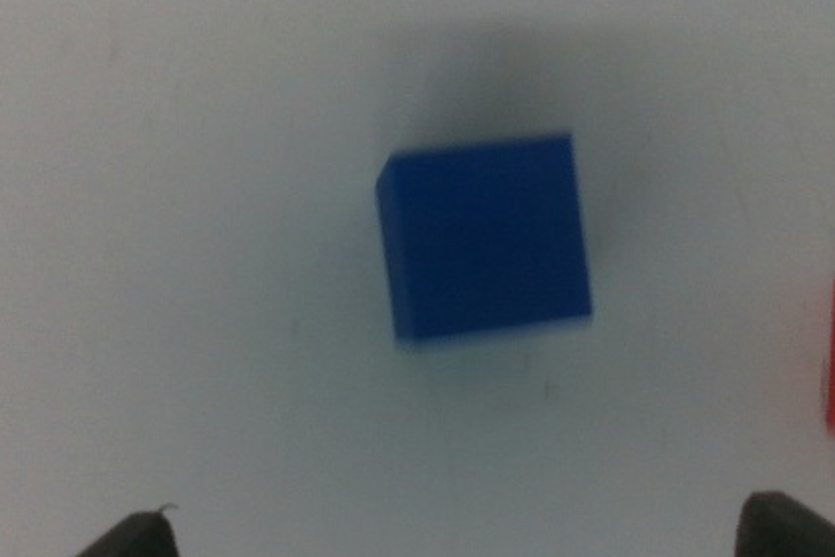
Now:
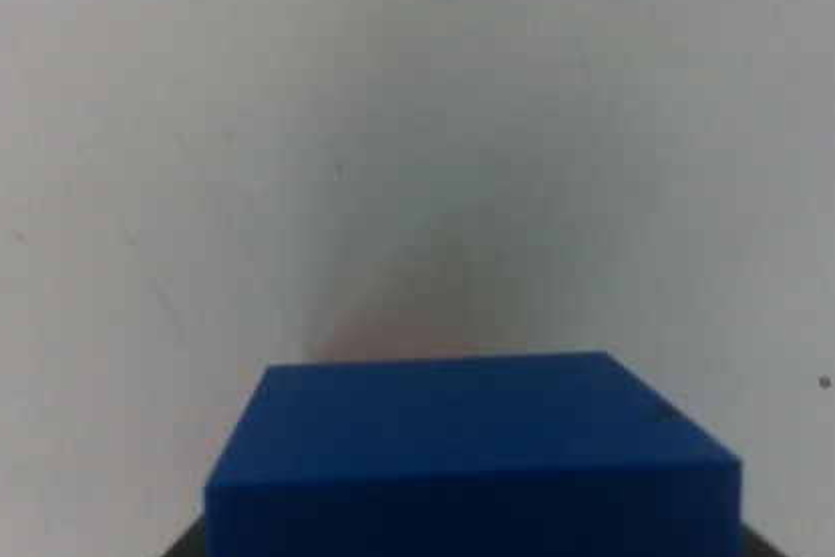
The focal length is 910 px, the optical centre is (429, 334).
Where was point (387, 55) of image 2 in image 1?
out of view
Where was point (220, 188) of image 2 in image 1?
[794, 122]
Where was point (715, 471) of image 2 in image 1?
on the gripper
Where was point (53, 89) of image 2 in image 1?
[689, 33]
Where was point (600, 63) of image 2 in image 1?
out of view
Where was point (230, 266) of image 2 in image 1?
[793, 182]
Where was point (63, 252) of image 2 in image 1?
[679, 155]
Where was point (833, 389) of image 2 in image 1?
out of view
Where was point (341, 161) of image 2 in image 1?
out of view
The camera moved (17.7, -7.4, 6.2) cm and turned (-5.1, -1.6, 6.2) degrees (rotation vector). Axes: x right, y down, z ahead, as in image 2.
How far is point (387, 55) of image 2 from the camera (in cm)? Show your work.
In image 1: out of view, so can't triangulate
Depth by eye ~ 24.1 cm
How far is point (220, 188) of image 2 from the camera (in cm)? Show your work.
In image 1: (794, 122)
Lens distortion: small
With the camera's turn undone = (794, 122) rotated by (5.1, 1.6, -6.2) degrees = (804, -10)
Disparity in x = 804 - 220 = 584 px
Pixels from centre = 804 - 429 = 375 px
Depth = (focal length * move right - pixels from centre * move ahead) / disparity = (910 * 17.7 - 375 * 6.2) / 584 = (16107 - 2325) / 584 = 13782 / 584 = 23.6 cm
